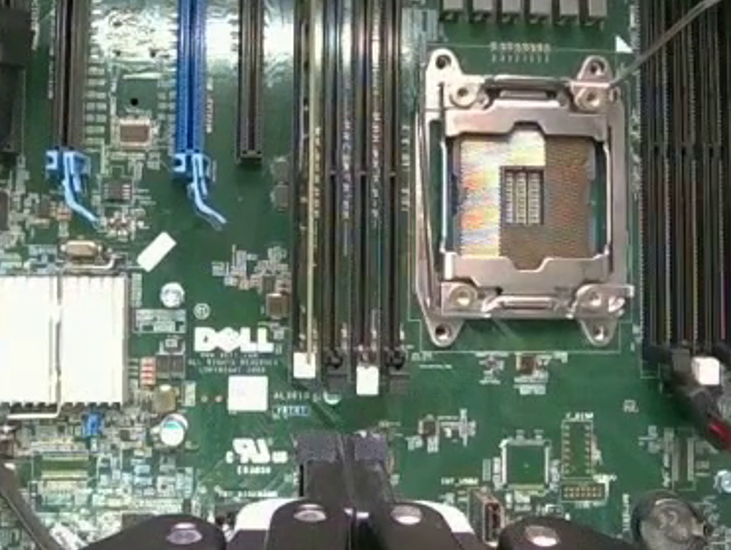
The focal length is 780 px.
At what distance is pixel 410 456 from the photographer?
273 millimetres

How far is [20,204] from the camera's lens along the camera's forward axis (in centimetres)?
25.1

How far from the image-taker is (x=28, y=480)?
0.25 meters

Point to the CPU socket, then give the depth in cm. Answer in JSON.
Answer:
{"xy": [523, 198], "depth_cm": 27.7}

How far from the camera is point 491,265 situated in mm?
271

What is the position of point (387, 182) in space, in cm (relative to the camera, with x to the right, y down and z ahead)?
(0.7, -3.2, 26.7)

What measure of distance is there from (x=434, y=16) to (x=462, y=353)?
0.391 feet

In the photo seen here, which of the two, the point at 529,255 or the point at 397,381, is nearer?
the point at 397,381

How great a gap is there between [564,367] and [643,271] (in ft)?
0.15

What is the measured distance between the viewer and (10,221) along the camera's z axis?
250 mm

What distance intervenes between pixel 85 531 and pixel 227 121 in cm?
14.5

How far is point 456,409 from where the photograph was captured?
27.6cm

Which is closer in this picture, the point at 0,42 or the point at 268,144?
the point at 0,42

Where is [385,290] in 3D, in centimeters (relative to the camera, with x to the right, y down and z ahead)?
(0.6, 0.5, 26.6)

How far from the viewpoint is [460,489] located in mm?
276

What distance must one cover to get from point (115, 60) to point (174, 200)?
0.05 meters

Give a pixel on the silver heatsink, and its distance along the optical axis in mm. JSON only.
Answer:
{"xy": [54, 336], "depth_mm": 246}

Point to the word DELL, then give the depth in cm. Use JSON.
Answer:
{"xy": [239, 336], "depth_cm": 26.3}

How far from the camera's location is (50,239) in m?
0.25

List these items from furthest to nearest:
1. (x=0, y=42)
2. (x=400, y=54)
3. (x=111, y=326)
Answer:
(x=400, y=54), (x=111, y=326), (x=0, y=42)
